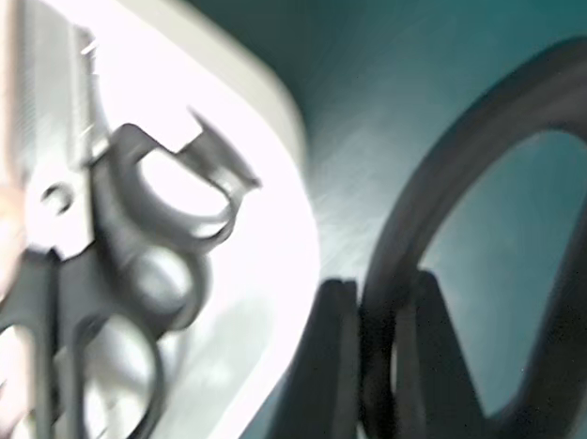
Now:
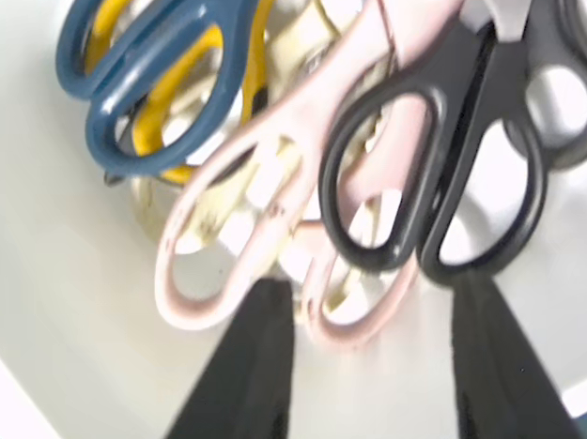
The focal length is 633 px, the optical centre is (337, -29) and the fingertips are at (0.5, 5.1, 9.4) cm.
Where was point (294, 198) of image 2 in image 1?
out of view
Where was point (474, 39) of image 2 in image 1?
[45, 264]
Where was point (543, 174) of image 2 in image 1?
[161, 344]
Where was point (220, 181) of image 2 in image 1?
out of view
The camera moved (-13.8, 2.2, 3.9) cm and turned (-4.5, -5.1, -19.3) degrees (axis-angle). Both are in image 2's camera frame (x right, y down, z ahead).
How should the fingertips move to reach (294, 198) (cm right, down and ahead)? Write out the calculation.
Match in image 1: out of view, so can't triangulate
Depth ≈ 20.1 cm
Right of the camera ≈ -1.4 cm
Down from the camera ≈ 6.7 cm
From the fingertips = (right, down, depth) − fingertips = (-1.4, 6.7, 20.1) − (0.5, 5.1, 9.4) = (-1.9, 1.6, 10.7) cm
Is that point where the fingertips would close? no
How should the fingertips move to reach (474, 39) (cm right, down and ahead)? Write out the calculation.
Match in image 1: (45, 264)
Lens distortion: small
Without the rotation = (45, 264) rotated by (4.5, 5.1, 19.3) degrees = (50, 101)
Disparity in x = 50 − 474 = -424 px
Pixels from centre = 50 − 337 = -287 px
Depth = (focal length × move right − pixels from centre × move ahead) / disparity = (633 × (-13.8) − (-287) × 3.9) / (-424) = (-8735.4 − (-1119.3)) / (-424) = -7616.1 / (-424) = 18.0 cm
Right of the camera = (x − centre x) × depth / focal length = (474 − 337) × 18.0 / 633 = 3.9 cm
Down from the camera = (y − centre y) × depth / focal length = (39 − (-29)) × 18.0 / 633 = 1.9 cm
From the fingertips = (right, down, depth) − fingertips = (3.9, 1.9, 18.0) − (0.5, 5.1, 9.4) = (3.4, -3.2, 8.6) cm
Is that point where the fingertips would close? no
